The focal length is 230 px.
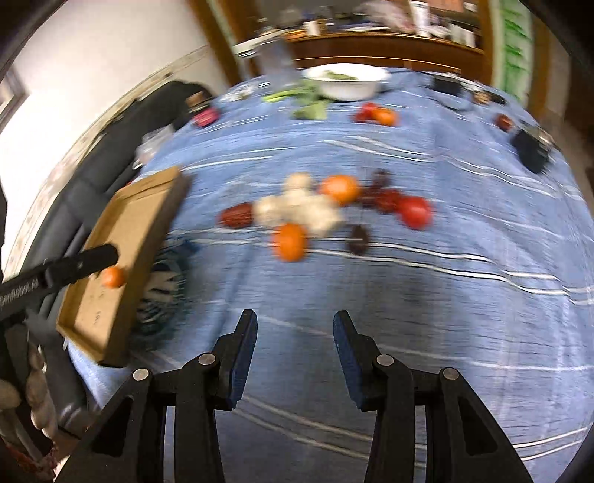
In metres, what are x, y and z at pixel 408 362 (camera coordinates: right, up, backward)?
(0.083, -0.076, -0.137)

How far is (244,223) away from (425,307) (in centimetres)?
18.9

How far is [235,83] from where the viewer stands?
1.19 meters

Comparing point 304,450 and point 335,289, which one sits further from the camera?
point 335,289

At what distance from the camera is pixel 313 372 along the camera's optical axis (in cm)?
15.4

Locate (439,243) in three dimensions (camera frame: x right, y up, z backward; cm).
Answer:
(13.0, 1.1, -17.3)

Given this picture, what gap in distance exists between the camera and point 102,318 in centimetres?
23.5

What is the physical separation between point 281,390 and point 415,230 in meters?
0.18

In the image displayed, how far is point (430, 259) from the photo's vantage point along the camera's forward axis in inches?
6.68

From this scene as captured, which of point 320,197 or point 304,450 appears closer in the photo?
point 304,450

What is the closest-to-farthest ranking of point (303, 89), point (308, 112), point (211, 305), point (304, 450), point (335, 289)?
point (304, 450) < point (335, 289) < point (211, 305) < point (308, 112) < point (303, 89)

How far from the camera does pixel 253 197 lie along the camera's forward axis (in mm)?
266

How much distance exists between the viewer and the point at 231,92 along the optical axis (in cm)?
54.1

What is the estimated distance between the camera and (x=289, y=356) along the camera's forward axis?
16.5cm

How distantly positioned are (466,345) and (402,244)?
103mm

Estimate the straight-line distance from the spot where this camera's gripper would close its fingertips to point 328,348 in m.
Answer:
0.05

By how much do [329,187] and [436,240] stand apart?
11.1 cm

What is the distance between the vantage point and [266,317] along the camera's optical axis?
18.7 centimetres

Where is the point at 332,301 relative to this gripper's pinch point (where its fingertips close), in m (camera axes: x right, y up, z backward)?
(0.030, 0.000, -0.049)

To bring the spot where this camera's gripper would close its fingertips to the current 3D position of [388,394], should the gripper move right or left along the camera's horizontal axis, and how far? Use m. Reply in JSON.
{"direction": "right", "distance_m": 0.029}

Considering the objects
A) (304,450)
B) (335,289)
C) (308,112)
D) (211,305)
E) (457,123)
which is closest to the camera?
(304,450)

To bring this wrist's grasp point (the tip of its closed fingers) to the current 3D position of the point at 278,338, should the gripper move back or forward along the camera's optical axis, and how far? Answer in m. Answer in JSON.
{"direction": "forward", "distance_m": 0.046}

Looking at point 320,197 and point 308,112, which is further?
point 308,112

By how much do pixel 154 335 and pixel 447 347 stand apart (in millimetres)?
280

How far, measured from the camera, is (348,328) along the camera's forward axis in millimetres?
100

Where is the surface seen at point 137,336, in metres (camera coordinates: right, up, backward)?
(-0.185, -0.095, -0.213)

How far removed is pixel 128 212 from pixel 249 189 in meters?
0.28
